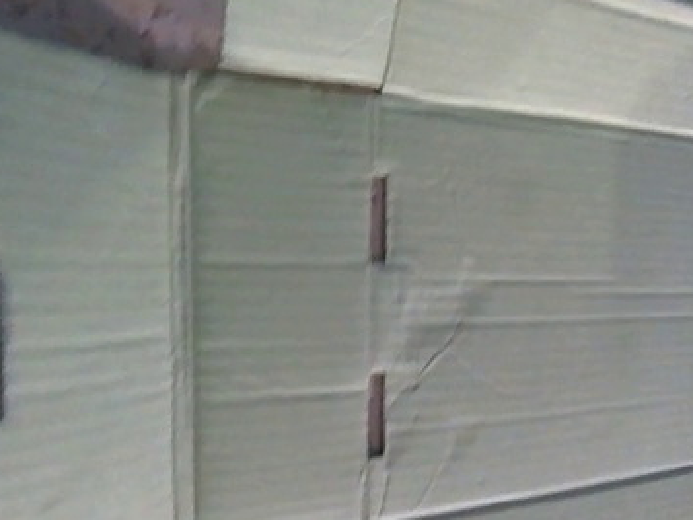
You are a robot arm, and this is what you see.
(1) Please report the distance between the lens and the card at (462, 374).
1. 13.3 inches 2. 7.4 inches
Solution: 2
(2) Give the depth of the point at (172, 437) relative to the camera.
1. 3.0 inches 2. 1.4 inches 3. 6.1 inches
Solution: 3
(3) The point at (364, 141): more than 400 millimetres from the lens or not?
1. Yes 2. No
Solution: 2
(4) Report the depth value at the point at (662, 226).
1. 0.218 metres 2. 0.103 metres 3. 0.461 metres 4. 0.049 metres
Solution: 1
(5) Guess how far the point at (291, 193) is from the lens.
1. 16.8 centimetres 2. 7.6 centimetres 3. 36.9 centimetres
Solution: 1
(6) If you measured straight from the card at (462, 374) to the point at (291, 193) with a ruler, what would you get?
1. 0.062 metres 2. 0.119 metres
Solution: 1
